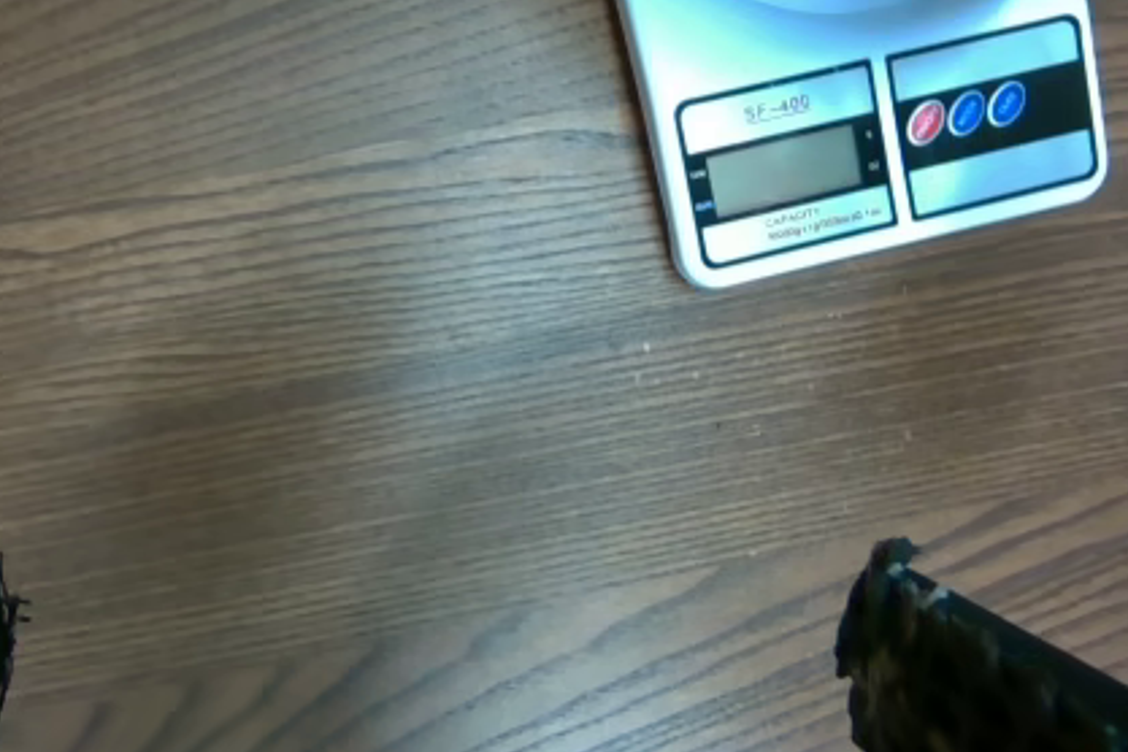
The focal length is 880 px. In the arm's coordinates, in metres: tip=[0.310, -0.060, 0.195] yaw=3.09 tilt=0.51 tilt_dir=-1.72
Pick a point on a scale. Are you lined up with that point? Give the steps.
Scale: at (877, 123)
Spot straight below the gripper: (401, 419)
Gap right in the picture ~ 0.156 m
Gap up in the picture ~ 0.099 m
Picture right, in the arm's axes = (cos(yaw), sin(yaw)) = (cos(3.09), sin(3.09)) = (-0.999, 0.052)
Picture up, in the arm's axes = (-sin(yaw), cos(yaw)) = (-0.052, -0.999)
Move = gap right * picture right + gap up * picture up = 0.156 * (-0.999, 0.052) + 0.099 * (-0.052, -0.999) = (-0.161, -0.091) m
New position = tip + move = (0.310, -0.060) + (-0.161, -0.091) = (0.149, -0.151) m
Distance to move = sqrt((-0.161)**2 + (-0.091)**2) = 0.185 m
Lined up (within 0.02 m)? 0.185 >= 0.02, so no
